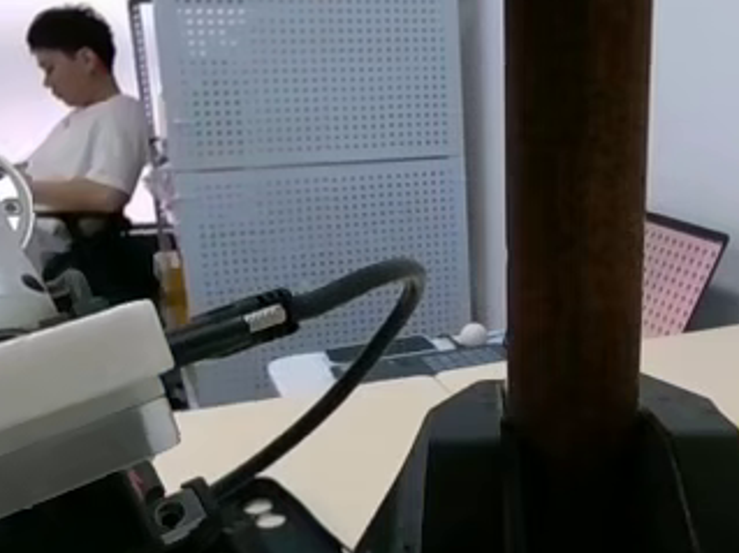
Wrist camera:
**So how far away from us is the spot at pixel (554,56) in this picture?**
Maybe 0.074 m.

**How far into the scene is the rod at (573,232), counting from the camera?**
Its depth is about 0.075 m.

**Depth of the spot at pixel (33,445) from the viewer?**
Close to 0.157 m.

